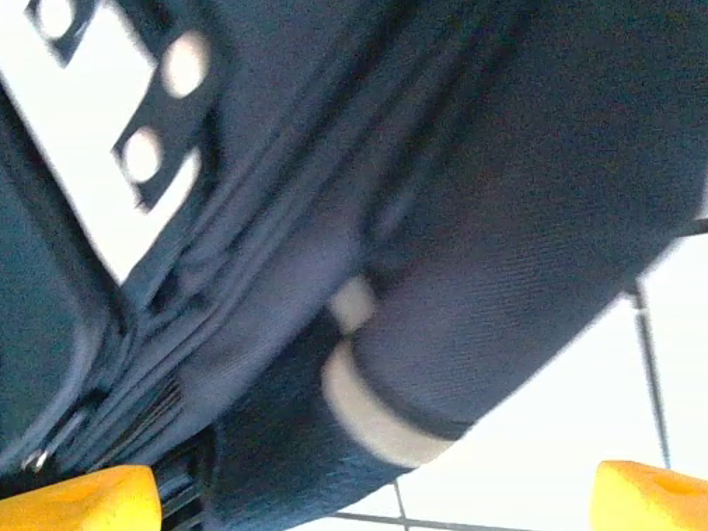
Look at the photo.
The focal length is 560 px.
Need the closer of the surface at (30, 250) and the surface at (625, 180) to the camera. Answer in a sentence.
I'd say the surface at (625, 180).
depth from camera for the surface at (576, 11)
Tell me briefly.
102 mm or so.
So how far away from us is the surface at (379, 194) in this picture? Tell me briefly.
131 mm or so.
What depth would a depth sensor at the camera report for the surface at (66, 6)? Answer in a sentence.
I'd estimate 174 mm.
What's the distance to the surface at (187, 499) from the camera position? Tell me briefly.
179 mm.
If you stretched a string from the surface at (187, 499) straight to the surface at (379, 194), how long would it be? Tell me briefly.
~121 mm
